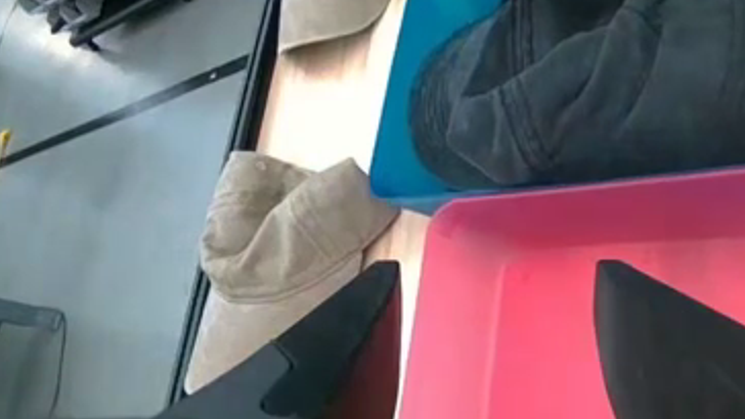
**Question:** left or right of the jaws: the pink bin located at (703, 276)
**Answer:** right

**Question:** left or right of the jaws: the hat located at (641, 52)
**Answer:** right

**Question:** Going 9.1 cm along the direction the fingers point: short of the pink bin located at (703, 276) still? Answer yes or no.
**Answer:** yes

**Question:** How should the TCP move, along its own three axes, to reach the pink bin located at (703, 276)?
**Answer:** 126 mm to the right, then 110 mm down, then 212 mm forward

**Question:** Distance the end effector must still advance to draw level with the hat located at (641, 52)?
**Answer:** 212 mm

